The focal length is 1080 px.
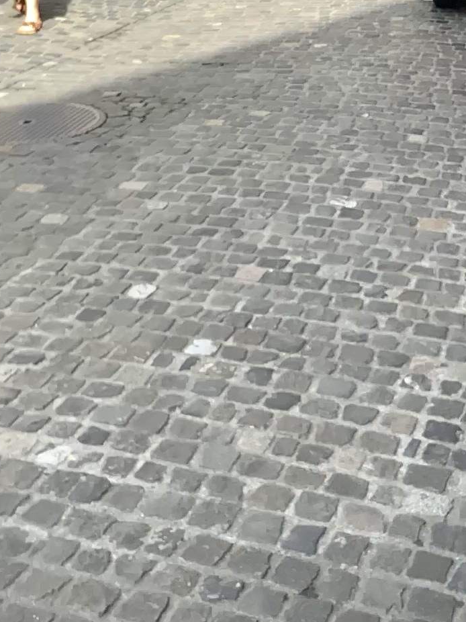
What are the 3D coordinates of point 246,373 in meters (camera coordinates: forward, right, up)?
(2.98, 0.04, -0.17)

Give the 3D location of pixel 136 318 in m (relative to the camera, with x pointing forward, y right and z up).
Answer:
(3.30, -0.29, -0.02)

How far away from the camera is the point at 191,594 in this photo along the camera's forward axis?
2.19 m

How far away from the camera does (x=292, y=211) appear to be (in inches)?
159

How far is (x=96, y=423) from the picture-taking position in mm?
2770

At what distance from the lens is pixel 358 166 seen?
446 centimetres

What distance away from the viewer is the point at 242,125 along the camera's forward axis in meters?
4.95

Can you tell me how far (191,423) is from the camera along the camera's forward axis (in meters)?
2.76

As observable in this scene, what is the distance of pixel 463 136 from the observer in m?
4.78

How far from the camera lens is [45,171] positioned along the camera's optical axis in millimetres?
4564

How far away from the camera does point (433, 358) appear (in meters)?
3.05

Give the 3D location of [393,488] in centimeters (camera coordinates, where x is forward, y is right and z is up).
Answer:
(250, 37, -42)

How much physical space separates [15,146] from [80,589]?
3056 millimetres
